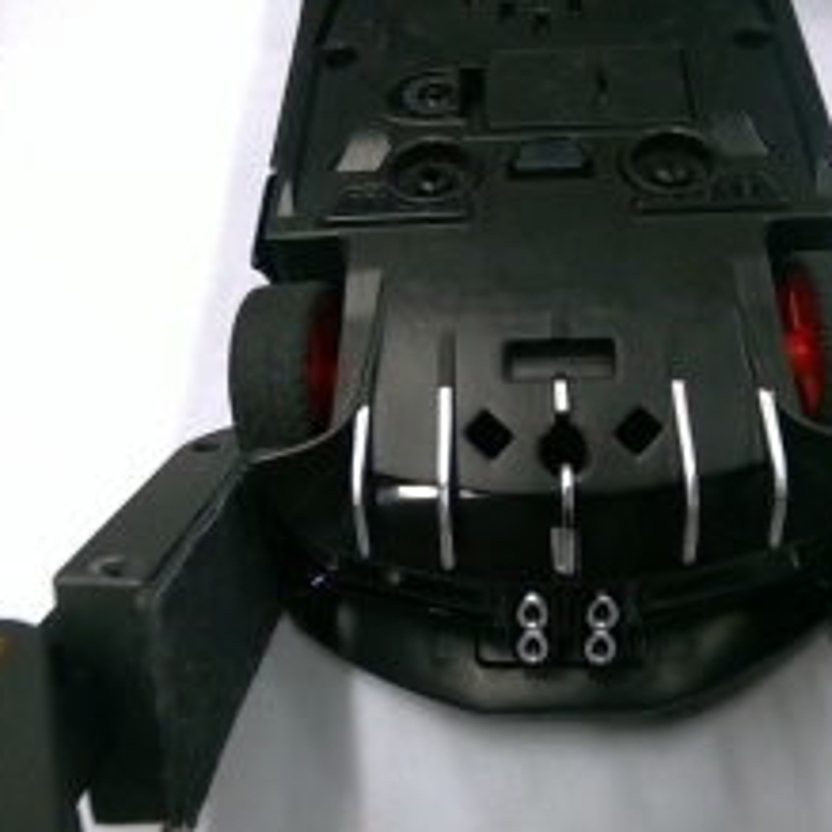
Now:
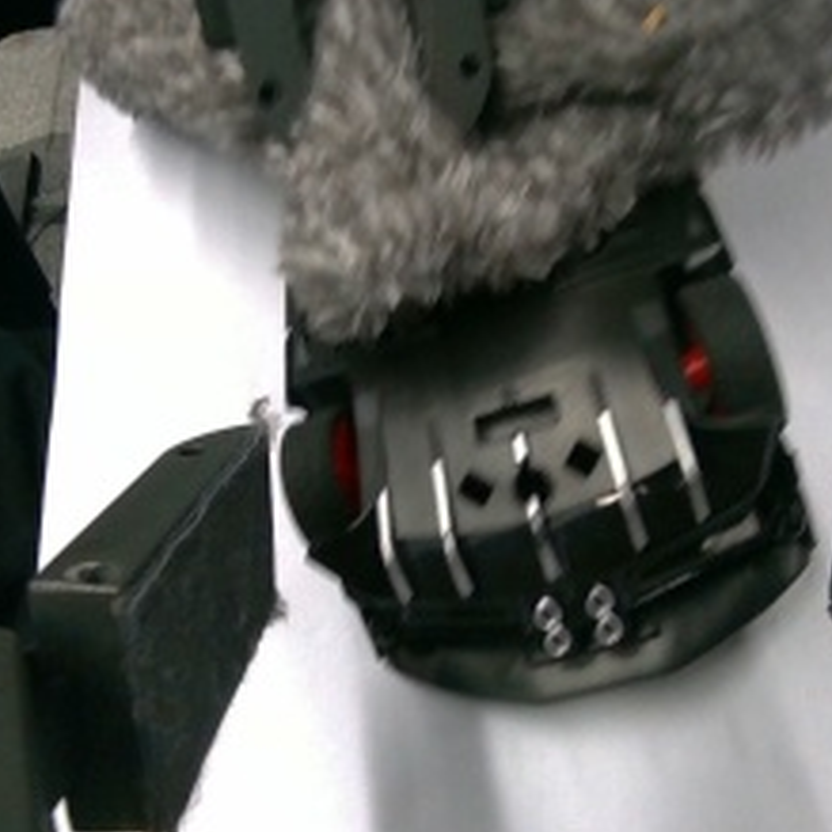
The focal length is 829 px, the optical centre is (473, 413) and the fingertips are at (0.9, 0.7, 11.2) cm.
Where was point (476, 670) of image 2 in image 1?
[407, 653]
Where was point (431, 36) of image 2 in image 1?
out of view
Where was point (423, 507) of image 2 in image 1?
[416, 440]
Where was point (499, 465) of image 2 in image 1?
[526, 412]
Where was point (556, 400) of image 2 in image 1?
[617, 349]
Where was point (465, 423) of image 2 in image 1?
[492, 347]
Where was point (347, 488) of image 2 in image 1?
[317, 393]
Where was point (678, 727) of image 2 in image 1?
[660, 771]
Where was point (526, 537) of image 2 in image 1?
[545, 513]
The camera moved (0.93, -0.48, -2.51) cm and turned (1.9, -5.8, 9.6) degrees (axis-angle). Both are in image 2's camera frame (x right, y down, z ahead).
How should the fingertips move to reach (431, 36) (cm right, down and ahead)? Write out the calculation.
Match in image 1: out of view, so can't triangulate
Depth ~ 10.8 cm
Right of the camera = (x - centre x) * depth / focal length = (431 - 473) * 10.8 / 829 = -0.5 cm
Down from the camera = (y - centre y) * depth / focal length = (36 - 413) * 10.8 / 829 = -4.9 cm
From the fingertips = (right, down, depth) - fingertips = (-0.5, -4.9, 10.8) - (0.9, 0.7, 11.2) = (-1.4, -5.6, -0.4) cm
Would the fingertips close on that exact spot? no
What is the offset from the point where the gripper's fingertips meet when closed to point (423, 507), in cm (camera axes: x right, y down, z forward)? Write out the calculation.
Match in image 1: (416, 440)
Lens distortion: small
Without the rotation = (416, 440) rotated by (-1.9, 5.8, -9.6) degrees = (507, 470)
Shift in x = 507 - 423 = 84 px
Pixels from centre = 507 - 473 = 34 px
Depth = (focal length * move right - pixels from centre * move ahead) / shift = (829 * 0.93 - 34 * (-2.51)) / 84 = (770.97 - (-85.34)) / 84 = 856.31 / 84 = 10.2 cm
Right of the camera = (x - centre x) * depth / focal length = (423 - 473) * 10.2 / 829 = -0.6 cm
Down from the camera = (y - centre y) * depth / focal length = (507 - 413) * 10.2 / 829 = 1.2 cm
From the fingertips = (right, down, depth) - fingertips = (-0.6, 1.2, 10.2) - (0.9, 0.7, 11.2) = (-1.5, 0.5, -1.0) cm
Would the fingertips close on that exact spot? yes
